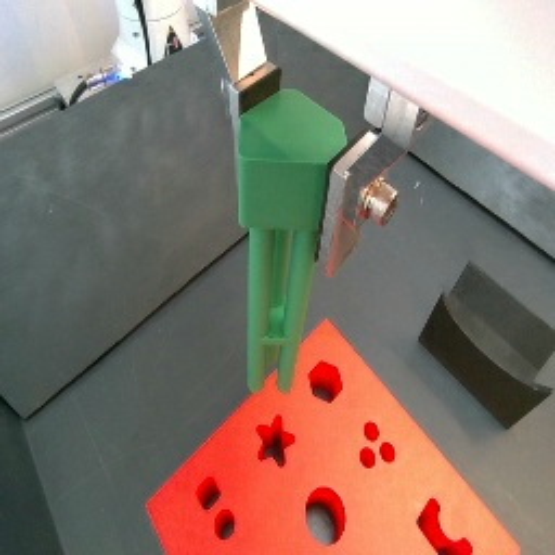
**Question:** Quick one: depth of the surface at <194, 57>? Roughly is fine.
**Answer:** Around 17 inches.

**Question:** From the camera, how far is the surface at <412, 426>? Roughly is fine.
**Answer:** Its depth is about 13 inches.

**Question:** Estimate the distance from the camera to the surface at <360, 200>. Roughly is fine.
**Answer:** About 5 inches from the camera.

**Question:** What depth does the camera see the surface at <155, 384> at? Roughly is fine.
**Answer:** The depth is 16 inches.

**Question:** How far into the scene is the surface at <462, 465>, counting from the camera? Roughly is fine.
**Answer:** Maybe 14 inches.

